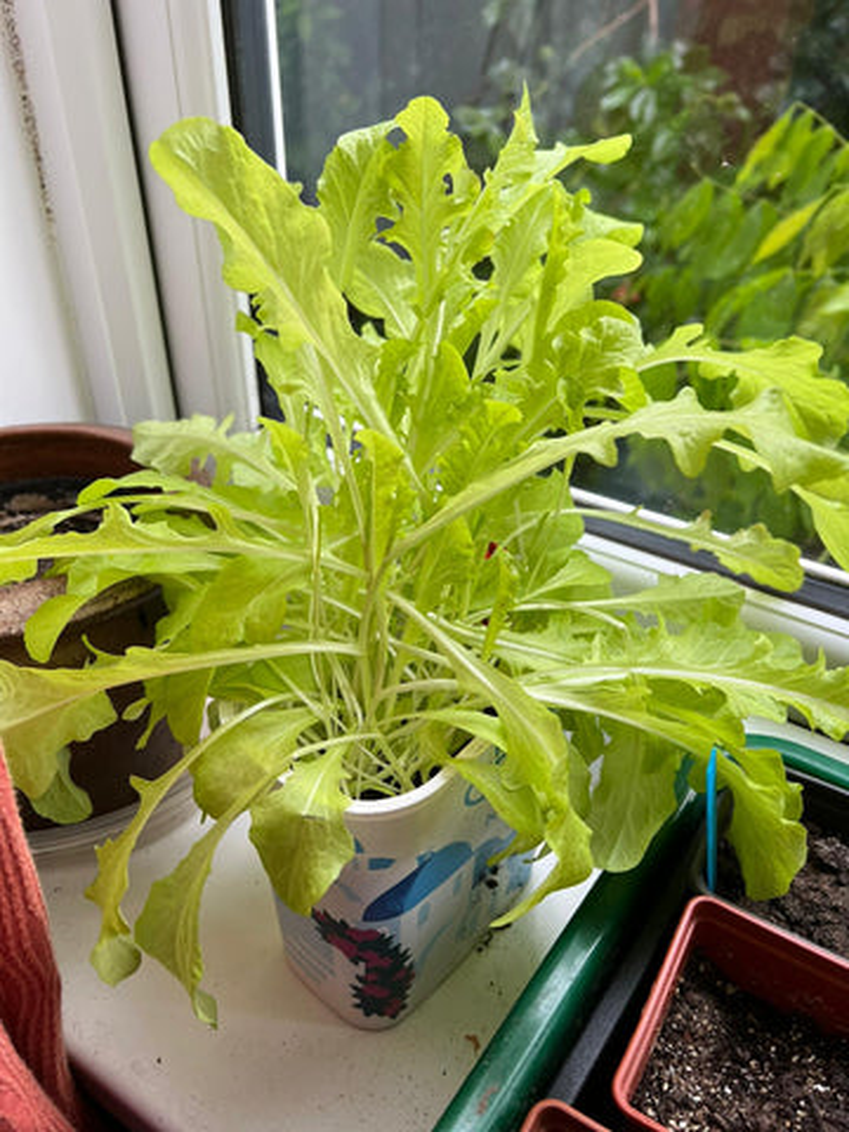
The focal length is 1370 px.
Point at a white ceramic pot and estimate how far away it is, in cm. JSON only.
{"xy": [406, 902], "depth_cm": 62.4}
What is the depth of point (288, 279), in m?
0.560
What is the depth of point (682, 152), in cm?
77.8
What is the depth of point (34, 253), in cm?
85.0
